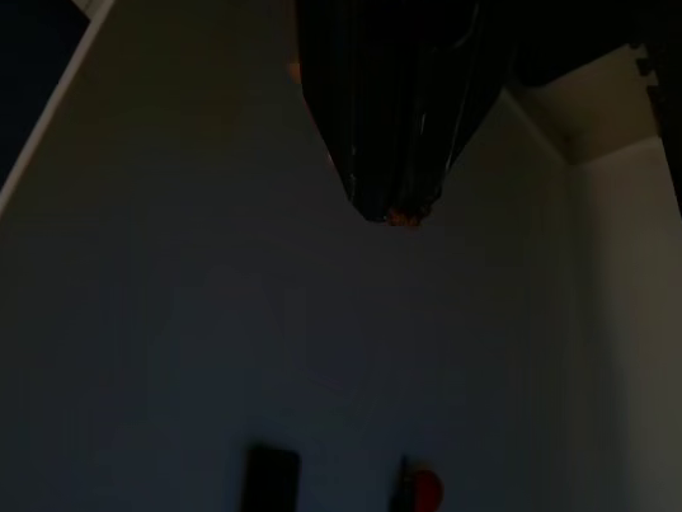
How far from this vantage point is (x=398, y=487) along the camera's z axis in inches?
16.11

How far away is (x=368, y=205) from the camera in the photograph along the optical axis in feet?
0.313

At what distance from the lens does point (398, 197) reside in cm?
9.0

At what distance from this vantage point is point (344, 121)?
0.079 metres
